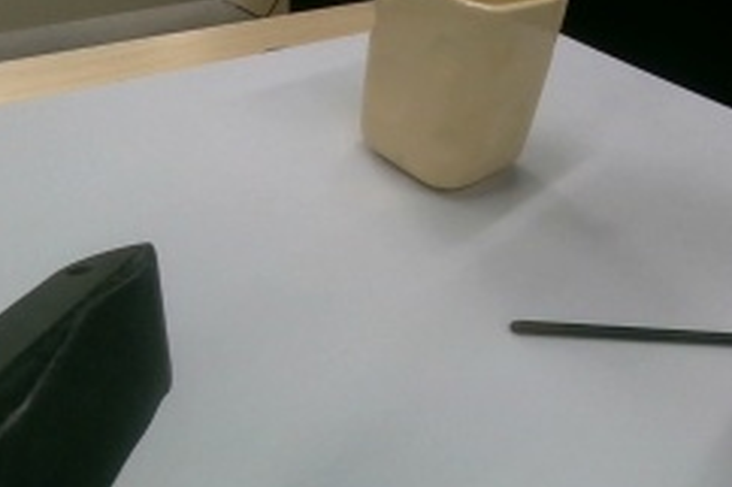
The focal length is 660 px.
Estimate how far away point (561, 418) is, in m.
0.259
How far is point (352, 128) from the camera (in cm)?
41.6
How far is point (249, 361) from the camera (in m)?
0.256
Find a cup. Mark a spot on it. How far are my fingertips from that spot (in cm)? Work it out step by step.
Where the fingertips would meet: pixel (464, 267), depth ≈ 11.4 cm
Cup: pixel (467, 16), depth ≈ 31.1 cm
Forward = object depth - fingertip depth = 31.1 - 11.4 = 19.7 cm
Right of the fingertips ≈ 1.8 cm
Down from the fingertips ≈ -10.6 cm
Distance = sqrt(forward^2 + right^2 + down^2) = sqrt(19.7^2 + 1.8^2 + (-10.6)^2) = 22.4 cm
